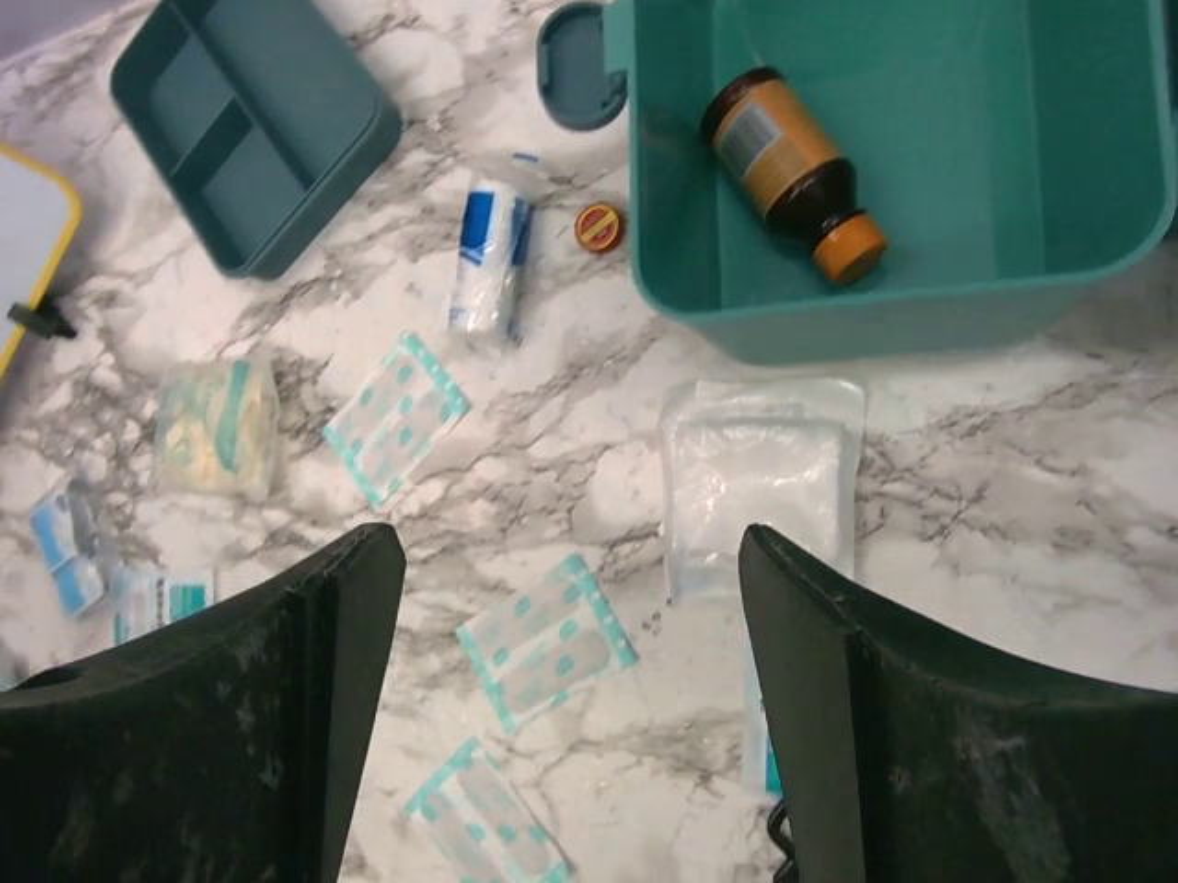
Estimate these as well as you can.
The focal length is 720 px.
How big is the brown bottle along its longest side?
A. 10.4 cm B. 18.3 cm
A.
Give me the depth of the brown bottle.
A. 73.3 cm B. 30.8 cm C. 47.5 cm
B.
